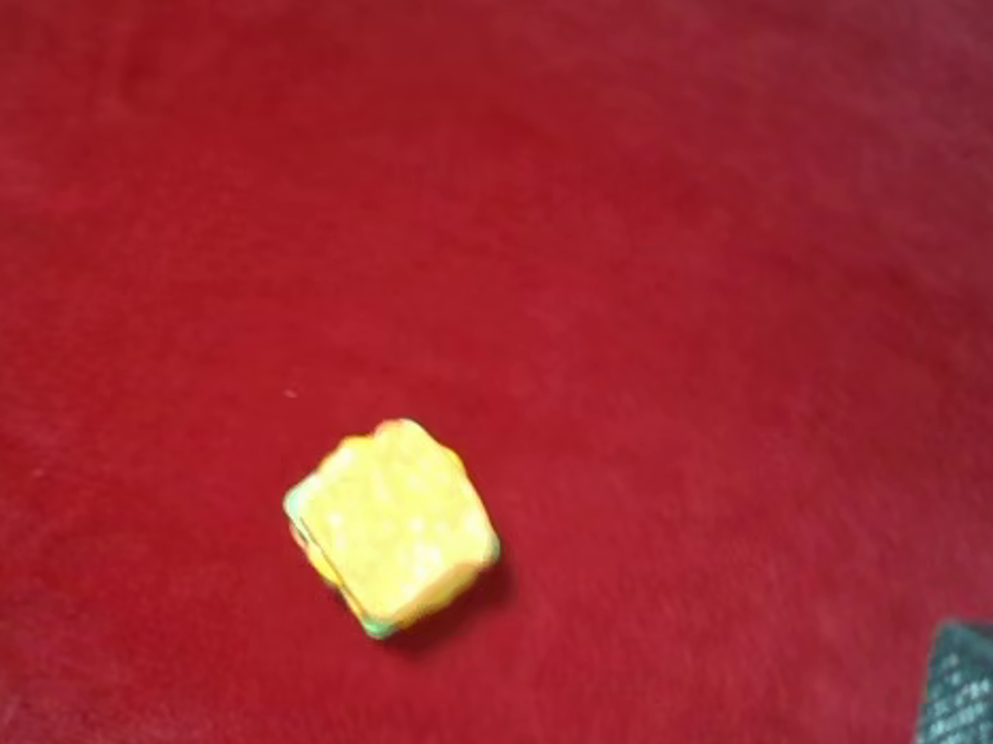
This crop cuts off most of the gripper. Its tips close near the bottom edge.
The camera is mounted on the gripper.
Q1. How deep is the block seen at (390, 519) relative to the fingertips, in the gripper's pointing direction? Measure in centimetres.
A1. About 26 cm.

